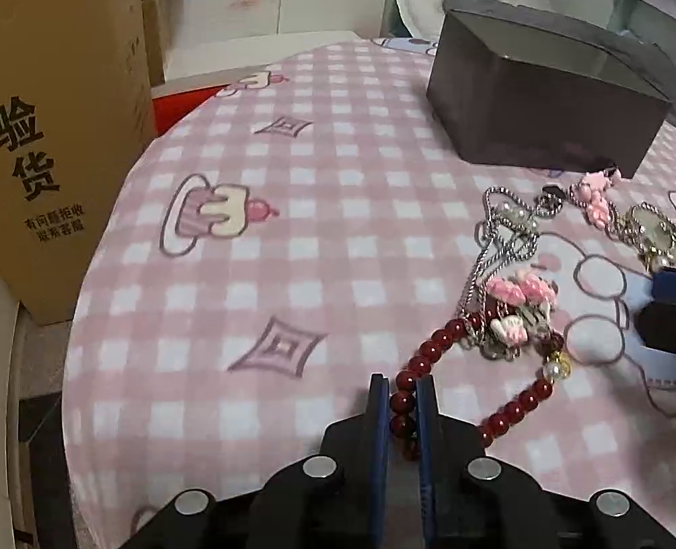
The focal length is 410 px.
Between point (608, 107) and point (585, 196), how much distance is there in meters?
0.057

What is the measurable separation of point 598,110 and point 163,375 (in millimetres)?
250

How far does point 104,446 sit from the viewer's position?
11.1 centimetres

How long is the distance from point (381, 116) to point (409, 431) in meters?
0.195

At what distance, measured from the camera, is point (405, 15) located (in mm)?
1143

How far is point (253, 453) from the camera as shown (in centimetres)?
11.4

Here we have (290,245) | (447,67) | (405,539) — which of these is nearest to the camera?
(405,539)

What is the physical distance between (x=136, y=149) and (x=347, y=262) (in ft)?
2.302

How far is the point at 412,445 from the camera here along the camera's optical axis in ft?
0.382

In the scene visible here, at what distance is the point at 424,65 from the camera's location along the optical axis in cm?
31.0

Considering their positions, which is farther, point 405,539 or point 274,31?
point 274,31

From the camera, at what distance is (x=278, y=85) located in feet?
0.875

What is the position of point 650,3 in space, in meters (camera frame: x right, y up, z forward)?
(1.288, 1.221, 1.133)

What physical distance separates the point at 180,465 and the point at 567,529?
4.10 inches

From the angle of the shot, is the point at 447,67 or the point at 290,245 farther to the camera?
the point at 447,67

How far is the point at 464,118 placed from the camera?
21.3 centimetres

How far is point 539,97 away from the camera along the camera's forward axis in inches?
7.35

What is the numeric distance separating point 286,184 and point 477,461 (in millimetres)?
154

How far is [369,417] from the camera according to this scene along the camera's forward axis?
9.7cm

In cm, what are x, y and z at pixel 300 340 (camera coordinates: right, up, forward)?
(-1.3, -2.2, 14.1)

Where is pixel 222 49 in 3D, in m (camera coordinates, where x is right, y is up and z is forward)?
(-0.380, 0.690, 1.126)

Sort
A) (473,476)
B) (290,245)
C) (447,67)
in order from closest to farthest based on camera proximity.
(473,476) → (290,245) → (447,67)

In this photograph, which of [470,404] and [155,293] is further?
[155,293]
